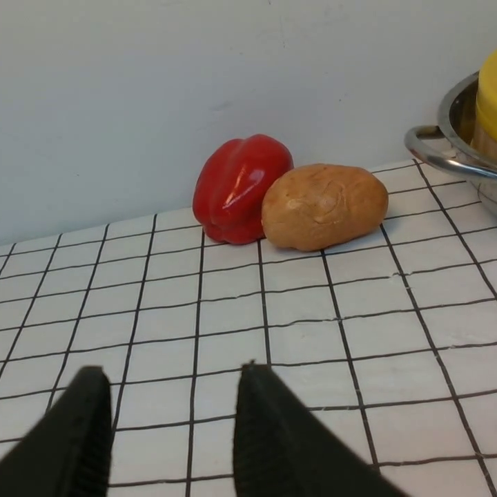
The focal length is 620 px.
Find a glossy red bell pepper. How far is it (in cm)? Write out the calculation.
Location: (241, 187)
Edge pixels: (217, 241), (260, 134)
Span in pixels = √((260 − 217)² + (241 − 134)²) = 115 px
True span ≈ 9.2 cm
Distance from the camera = focal length × true span / span in pixels = 620 × 9.2 / 115 = 49.6 cm
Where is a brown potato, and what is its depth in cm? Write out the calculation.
Location: (324, 205)
Edge pixels: (261, 214), (388, 198)
Span in pixels = √((388 − 261)² + (214 − 198)²) = 128 px
True span ≈ 9.1 cm
Distance from the camera = focal length × true span / span in pixels = 620 × 9.1 / 128 = 44.1 cm
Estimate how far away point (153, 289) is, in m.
0.482
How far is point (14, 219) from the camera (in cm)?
61.2
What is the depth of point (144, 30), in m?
0.517
